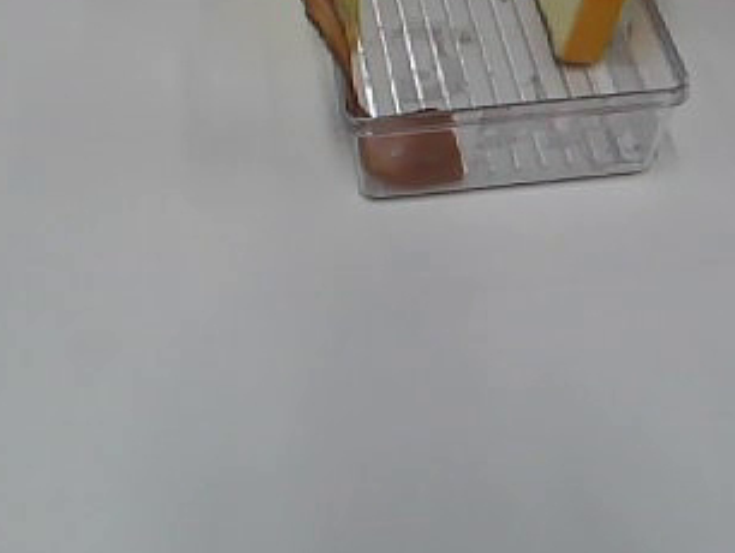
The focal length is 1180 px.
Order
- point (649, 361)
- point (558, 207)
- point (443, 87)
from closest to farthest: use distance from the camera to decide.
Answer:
point (649, 361) < point (558, 207) < point (443, 87)

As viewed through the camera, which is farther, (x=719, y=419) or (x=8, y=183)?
(x=8, y=183)

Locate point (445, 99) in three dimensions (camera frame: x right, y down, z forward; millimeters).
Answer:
(34, -77, 517)

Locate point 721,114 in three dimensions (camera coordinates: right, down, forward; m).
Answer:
(0.153, -0.070, 0.513)

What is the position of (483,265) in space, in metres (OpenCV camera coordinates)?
(0.045, -0.004, 0.459)

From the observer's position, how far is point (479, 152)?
18.50 inches

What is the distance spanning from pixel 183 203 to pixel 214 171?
0.021m

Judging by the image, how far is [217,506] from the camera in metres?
0.394

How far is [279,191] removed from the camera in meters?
0.484

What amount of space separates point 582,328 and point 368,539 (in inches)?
4.59

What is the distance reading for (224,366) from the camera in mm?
429

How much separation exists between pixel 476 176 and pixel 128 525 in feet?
0.639

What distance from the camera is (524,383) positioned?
1.396ft

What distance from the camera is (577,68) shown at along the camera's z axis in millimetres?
528

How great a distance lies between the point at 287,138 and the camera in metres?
0.503

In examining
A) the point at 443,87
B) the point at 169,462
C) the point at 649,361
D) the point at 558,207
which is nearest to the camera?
the point at 169,462

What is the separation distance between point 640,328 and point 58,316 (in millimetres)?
217

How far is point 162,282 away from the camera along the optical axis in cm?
45.4

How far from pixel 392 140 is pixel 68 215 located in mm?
134

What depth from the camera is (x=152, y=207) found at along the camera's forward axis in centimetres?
47.8

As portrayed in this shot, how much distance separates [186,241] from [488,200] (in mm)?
123

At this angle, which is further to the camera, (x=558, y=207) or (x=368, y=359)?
(x=558, y=207)

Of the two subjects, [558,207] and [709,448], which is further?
[558,207]
